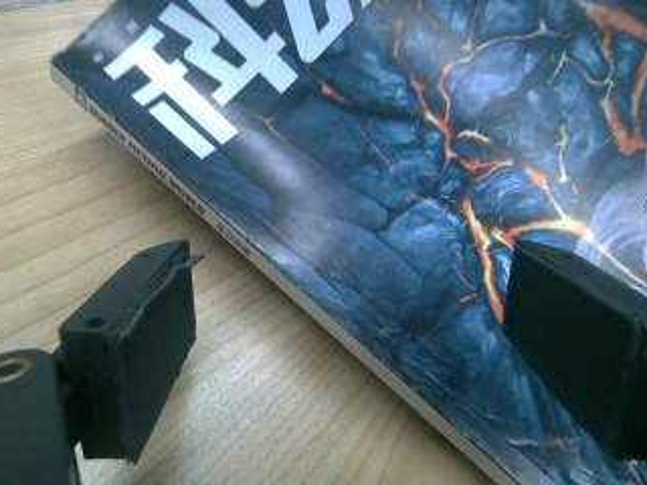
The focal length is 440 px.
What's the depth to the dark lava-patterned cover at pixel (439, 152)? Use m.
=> 0.128 m.
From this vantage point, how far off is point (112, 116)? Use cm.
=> 10.9 cm.
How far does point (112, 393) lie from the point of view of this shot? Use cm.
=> 5.8 cm.
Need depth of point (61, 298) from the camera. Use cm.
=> 11.1 cm.
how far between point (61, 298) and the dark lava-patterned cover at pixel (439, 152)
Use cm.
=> 11.0 cm.
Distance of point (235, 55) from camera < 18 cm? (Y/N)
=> Y.
